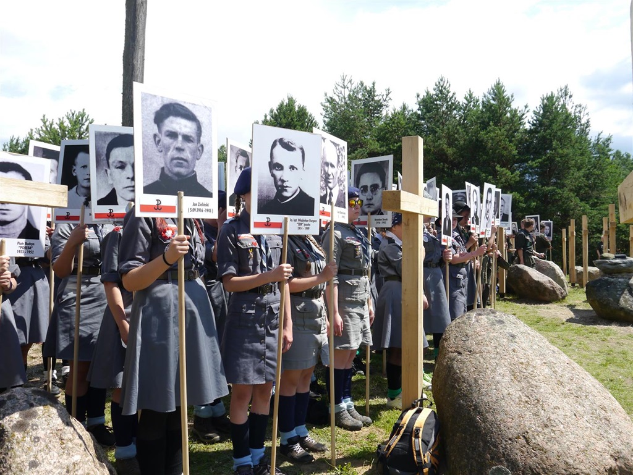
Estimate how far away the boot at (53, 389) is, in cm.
433.0
